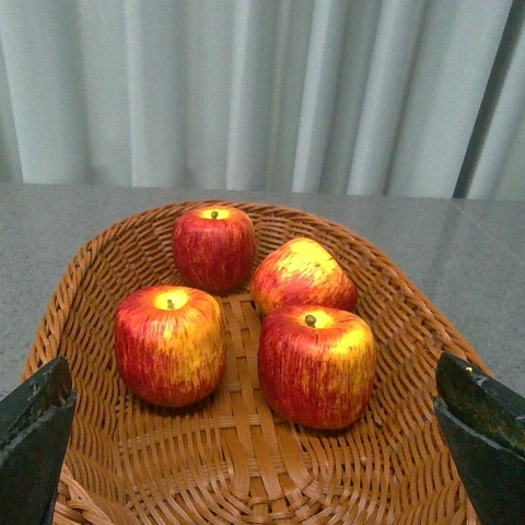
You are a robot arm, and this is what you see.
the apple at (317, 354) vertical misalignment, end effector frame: down 0.085 metres
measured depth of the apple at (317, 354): 0.227 metres
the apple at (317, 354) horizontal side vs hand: right
